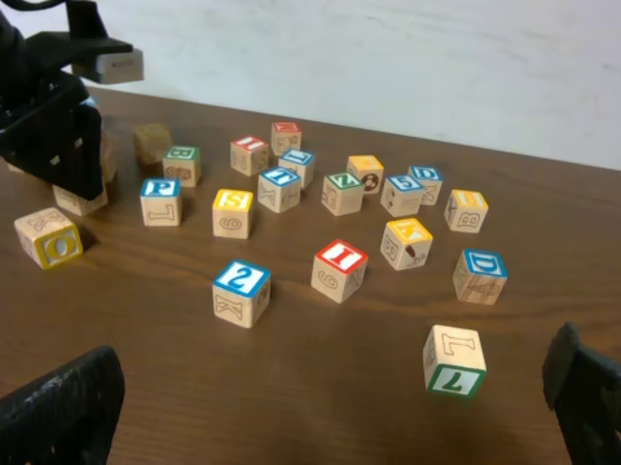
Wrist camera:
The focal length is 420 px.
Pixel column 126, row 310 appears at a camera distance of 293 mm.
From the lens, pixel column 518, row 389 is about 270 mm away.
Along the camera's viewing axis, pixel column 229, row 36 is 549 mm out.
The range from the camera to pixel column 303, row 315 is 304 mm.
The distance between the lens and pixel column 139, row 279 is 318 mm.
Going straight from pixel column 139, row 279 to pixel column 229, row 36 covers 372 mm.
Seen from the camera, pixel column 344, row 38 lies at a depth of 530 mm.
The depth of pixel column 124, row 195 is 403 mm.
